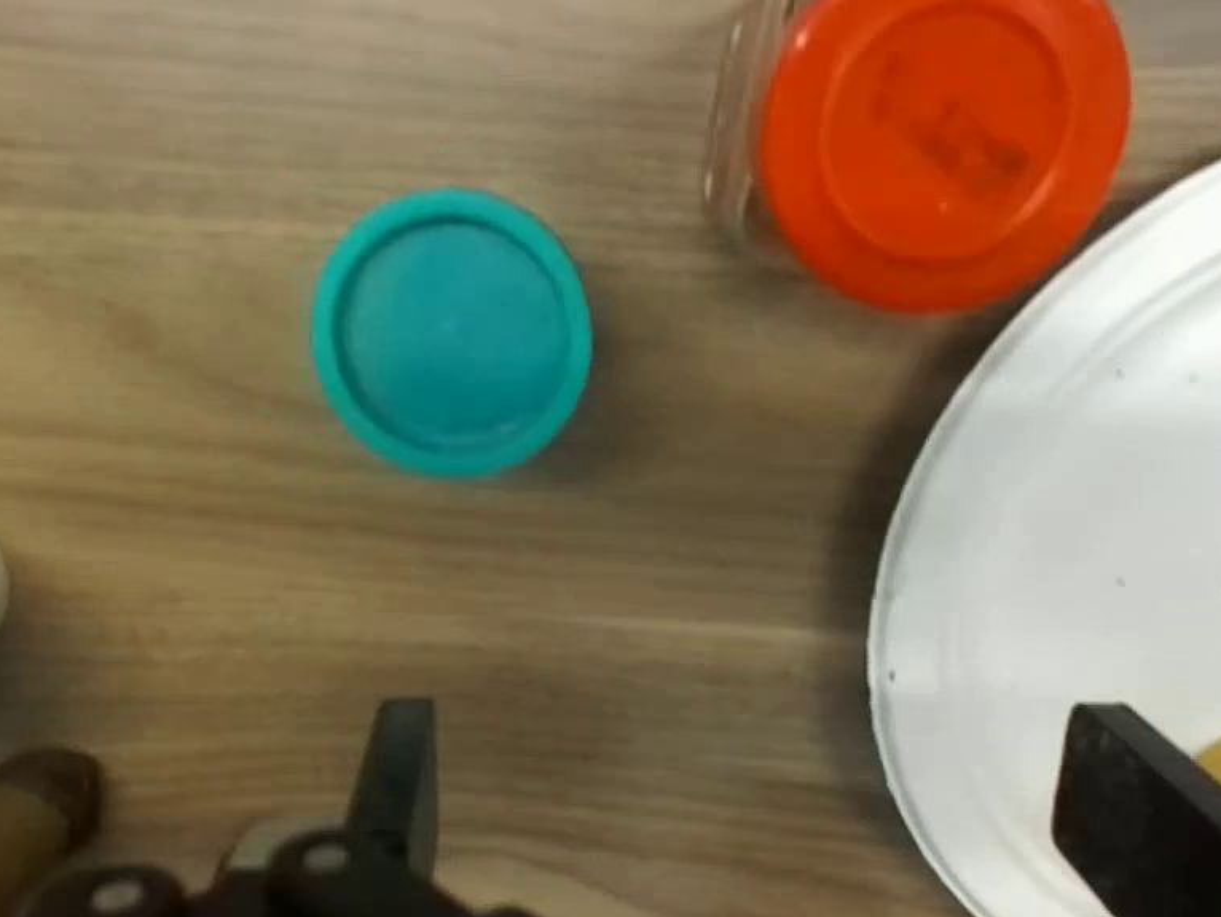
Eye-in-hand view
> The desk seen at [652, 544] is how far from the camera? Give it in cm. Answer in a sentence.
In camera coordinates, the desk seen at [652, 544] has a depth of 27.7 centimetres.
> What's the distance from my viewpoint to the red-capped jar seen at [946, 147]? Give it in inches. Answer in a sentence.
The red-capped jar seen at [946, 147] sits 5.5 inches from the camera.
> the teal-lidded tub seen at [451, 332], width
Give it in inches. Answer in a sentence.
To fit around the teal-lidded tub seen at [451, 332], the fingers should spread 2.0 inches.
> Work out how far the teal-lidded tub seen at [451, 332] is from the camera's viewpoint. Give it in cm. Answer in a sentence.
From the lens, the teal-lidded tub seen at [451, 332] is about 21.1 centimetres away.
